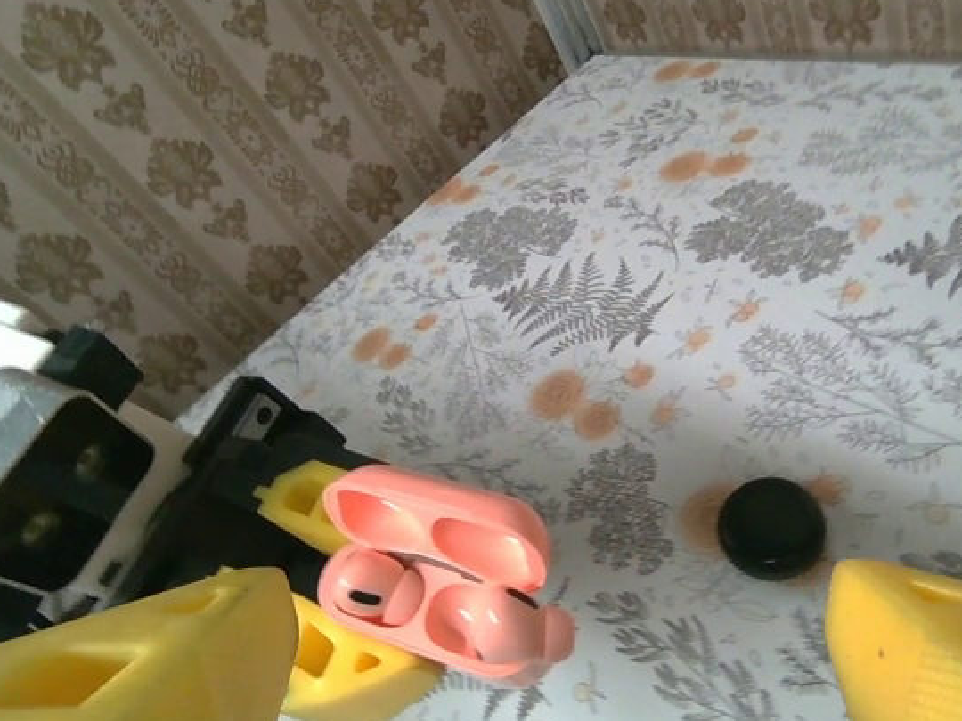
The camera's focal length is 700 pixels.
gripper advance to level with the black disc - 17 cm
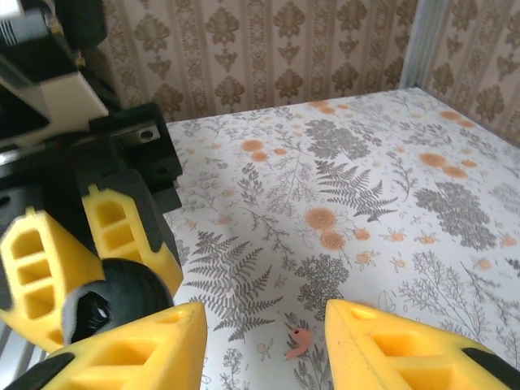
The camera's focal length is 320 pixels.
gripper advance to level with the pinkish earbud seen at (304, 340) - 14 cm
